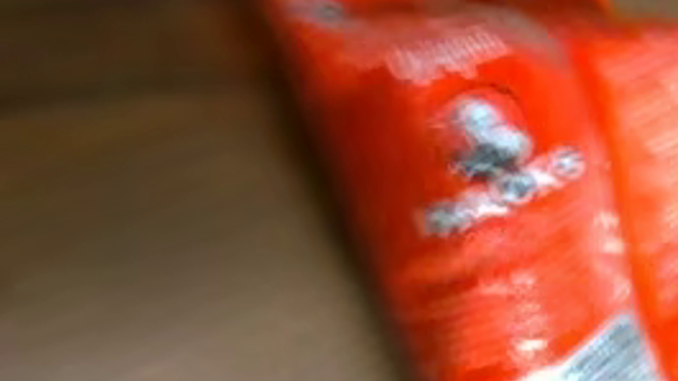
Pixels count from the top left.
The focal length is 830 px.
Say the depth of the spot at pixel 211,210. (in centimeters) 18.4
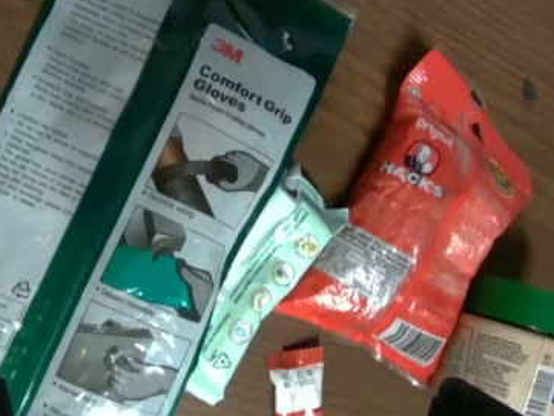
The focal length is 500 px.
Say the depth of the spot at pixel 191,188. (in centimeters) 22.8
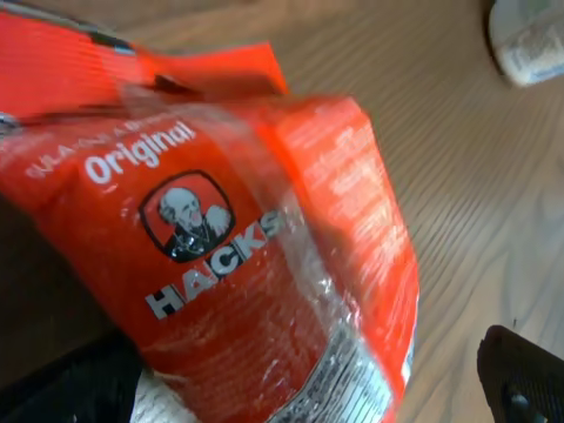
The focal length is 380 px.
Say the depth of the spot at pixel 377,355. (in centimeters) 11.0
